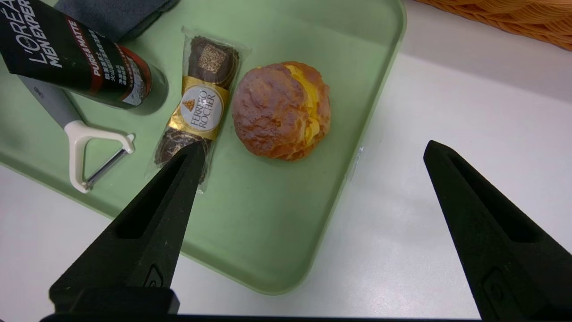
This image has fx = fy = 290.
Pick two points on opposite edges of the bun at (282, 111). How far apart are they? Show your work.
Real span ≈ 7.3 cm
Edge pixels: (231, 111), (330, 111)
Span in pixels = 330 - 231 = 99 px
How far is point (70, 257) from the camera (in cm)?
27.4
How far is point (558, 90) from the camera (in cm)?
22.3
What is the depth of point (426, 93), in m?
0.237
